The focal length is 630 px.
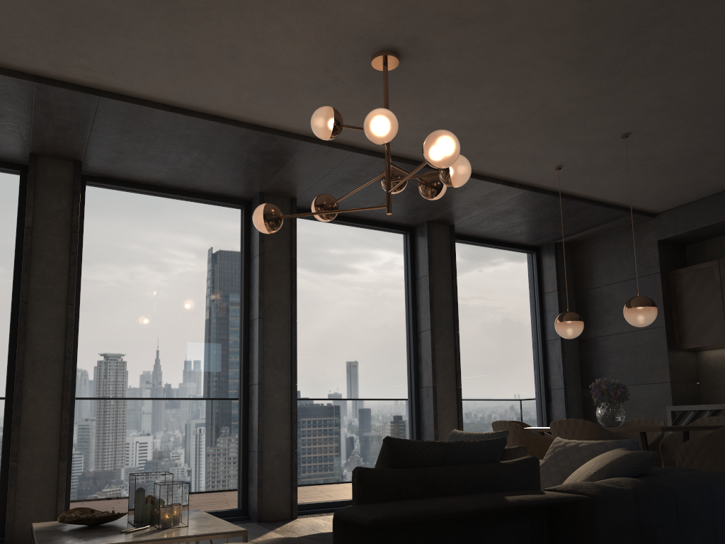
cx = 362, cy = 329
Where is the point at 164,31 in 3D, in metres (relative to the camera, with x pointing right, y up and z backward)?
(-1.13, 1.69, -3.56)

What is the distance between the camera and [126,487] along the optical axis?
17.2 ft

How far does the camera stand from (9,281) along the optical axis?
503cm

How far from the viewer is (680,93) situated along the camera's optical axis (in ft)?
14.2

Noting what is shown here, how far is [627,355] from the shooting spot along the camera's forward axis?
710cm

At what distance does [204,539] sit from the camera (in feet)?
9.84

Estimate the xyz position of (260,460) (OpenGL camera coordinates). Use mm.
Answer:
(-898, -1155, -5529)

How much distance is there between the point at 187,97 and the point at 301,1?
50.9 inches

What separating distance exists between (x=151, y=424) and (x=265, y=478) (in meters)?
1.10

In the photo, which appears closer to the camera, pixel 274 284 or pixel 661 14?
pixel 661 14

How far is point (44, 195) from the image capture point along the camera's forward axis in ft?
16.4

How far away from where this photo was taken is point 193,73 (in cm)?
398

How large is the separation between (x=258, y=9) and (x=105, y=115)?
1.62m

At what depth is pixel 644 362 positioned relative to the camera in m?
6.90

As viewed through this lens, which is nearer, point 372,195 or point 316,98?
point 316,98

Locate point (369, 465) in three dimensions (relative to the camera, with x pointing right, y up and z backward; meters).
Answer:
(0.07, -1.39, -6.38)

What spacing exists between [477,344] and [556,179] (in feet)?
7.18

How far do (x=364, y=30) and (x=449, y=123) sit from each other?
4.31 feet

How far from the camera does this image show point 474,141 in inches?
198

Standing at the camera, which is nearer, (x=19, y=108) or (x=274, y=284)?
(x=19, y=108)

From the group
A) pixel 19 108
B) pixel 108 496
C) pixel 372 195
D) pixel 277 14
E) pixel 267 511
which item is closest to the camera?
pixel 277 14

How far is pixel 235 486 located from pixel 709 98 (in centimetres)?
490

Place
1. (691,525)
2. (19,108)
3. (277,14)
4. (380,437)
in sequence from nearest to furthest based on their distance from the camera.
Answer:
(691,525), (277,14), (19,108), (380,437)
